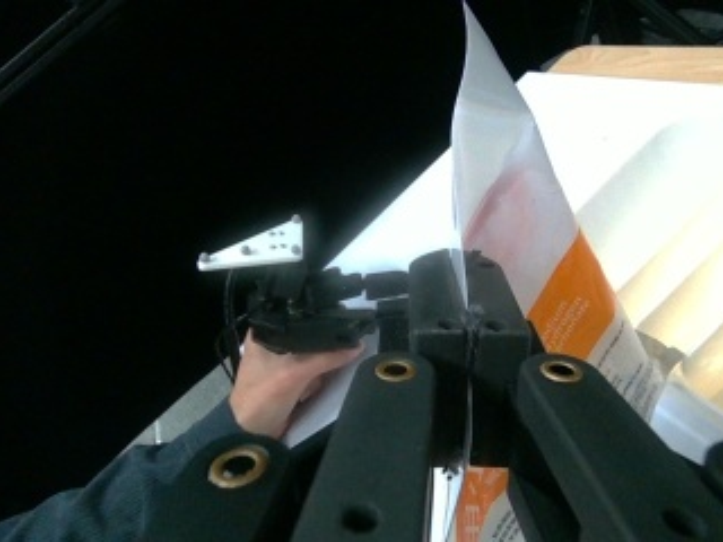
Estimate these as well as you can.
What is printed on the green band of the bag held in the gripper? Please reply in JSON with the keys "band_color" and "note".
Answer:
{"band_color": "orange", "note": "The band is orange, not green, and it has small pale lettering that is hard to read in full."}
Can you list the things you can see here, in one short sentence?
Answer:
I can see black gripper jaws, a plastic bag with an orange band, a hand holding a black device with a white plate, and a white surface.
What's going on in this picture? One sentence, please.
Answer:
A black gripper is pinching the edge of a printed plastic bag over a white surface, while a person's hand holds a black device with a white plate nearby.
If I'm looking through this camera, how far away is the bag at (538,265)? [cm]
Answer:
13.5 cm.
